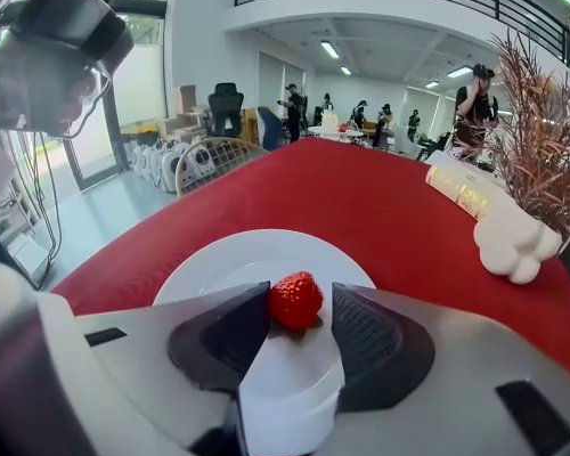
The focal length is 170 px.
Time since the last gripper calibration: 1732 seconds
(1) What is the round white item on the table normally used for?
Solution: It is a plate, normally used for serving or holding food.
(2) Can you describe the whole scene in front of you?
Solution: My gripper is holding a red strawberry above a white plate on a table with a red surface. To the right are a lumpy white object and a plant with reddish-brown leaves. Behind the table is a large bright room with chairs and several people.
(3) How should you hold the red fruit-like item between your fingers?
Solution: Gently, without squeezing hard.
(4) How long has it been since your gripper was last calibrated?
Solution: It has been 1732 seconds since my gripper was last calibrated.
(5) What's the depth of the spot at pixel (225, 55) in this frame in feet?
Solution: 7.7
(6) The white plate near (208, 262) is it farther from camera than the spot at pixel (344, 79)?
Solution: No.
